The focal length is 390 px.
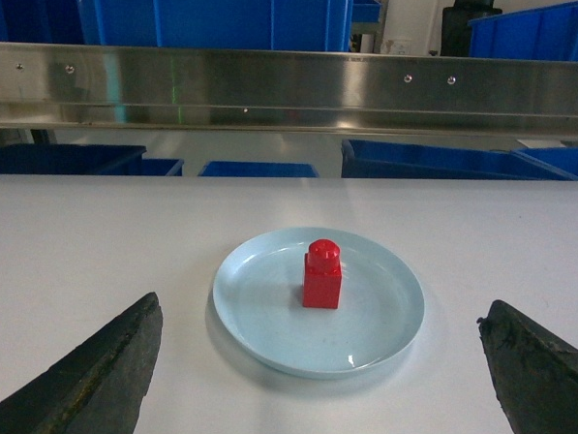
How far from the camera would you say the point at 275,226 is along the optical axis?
0.465m

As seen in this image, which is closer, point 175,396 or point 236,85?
point 175,396

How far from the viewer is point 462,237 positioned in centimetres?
46.0

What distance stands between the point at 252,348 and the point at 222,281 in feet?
0.298

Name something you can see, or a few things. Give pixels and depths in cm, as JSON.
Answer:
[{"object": "blue plate", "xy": [262, 310], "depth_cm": 33.5}, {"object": "red block", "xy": [321, 275], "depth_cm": 31.9}]

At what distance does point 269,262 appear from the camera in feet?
1.290

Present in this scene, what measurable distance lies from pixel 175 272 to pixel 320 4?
0.341 m

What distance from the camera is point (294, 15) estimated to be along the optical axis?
450 millimetres

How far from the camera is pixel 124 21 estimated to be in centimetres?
44.2

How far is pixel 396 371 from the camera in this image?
0.288 meters

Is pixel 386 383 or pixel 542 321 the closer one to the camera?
pixel 386 383

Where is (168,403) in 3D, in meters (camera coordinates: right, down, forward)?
(-0.082, 0.127, 0.261)

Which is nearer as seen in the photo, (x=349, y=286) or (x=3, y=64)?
(x=349, y=286)

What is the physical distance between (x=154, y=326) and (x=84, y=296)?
0.988ft

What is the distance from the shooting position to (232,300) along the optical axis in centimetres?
34.5

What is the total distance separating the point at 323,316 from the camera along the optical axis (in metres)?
0.332

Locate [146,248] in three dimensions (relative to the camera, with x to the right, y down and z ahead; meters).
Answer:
(-0.153, 0.034, 0.415)

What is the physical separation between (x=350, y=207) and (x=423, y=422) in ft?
0.983
